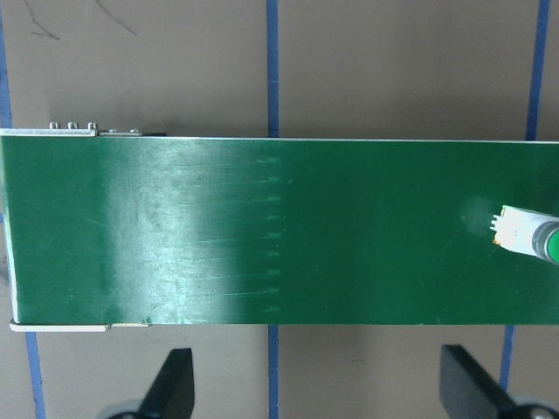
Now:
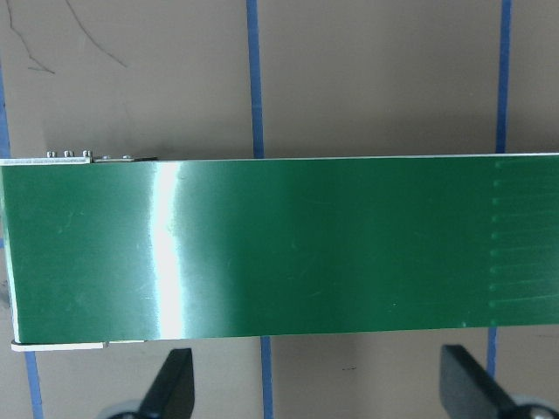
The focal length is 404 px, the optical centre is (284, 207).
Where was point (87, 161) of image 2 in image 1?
[92, 133]
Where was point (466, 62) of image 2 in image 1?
[500, 41]
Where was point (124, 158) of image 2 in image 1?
[131, 132]
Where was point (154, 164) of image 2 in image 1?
[161, 140]
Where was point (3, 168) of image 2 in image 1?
[3, 139]
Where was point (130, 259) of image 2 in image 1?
[134, 239]
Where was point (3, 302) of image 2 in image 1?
[2, 279]
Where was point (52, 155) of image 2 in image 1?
[55, 127]
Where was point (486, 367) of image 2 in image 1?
[499, 364]
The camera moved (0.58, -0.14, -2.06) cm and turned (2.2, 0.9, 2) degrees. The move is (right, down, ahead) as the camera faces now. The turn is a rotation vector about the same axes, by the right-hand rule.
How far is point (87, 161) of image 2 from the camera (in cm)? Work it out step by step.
Same point in image 1: (92, 133)
Lens distortion: small
With the camera's turn undone = (92, 133) rotated by (-2.2, -0.9, -2) degrees = (83, 155)
Disparity in y = 155 - 161 = -6 px, too small to triangulate
Estimated depth: about 32.1 cm
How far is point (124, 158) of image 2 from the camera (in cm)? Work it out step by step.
Same point in image 1: (131, 132)
Lens distortion: small
With the camera's turn undone = (131, 132) rotated by (-2.2, -0.9, -2) degrees = (122, 153)
Disparity in y = 153 - 158 = -5 px, too small to triangulate
Estimated depth: about 32.7 cm
